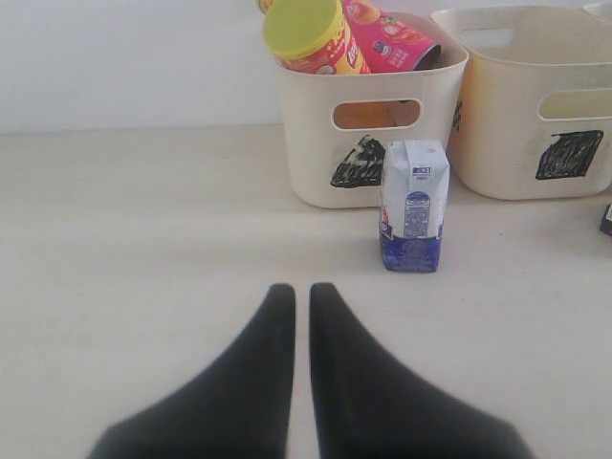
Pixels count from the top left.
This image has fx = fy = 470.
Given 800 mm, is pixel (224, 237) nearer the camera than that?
Yes
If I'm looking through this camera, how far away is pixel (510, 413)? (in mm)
It's 290 mm away.
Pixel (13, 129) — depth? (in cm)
That's 69.7 cm.
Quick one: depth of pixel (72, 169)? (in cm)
Around 59.4 cm.
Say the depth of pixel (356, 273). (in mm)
The camera is 404 mm from pixel (356, 273).
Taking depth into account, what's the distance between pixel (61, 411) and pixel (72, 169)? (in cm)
Roughly 36.6 cm in a straight line.
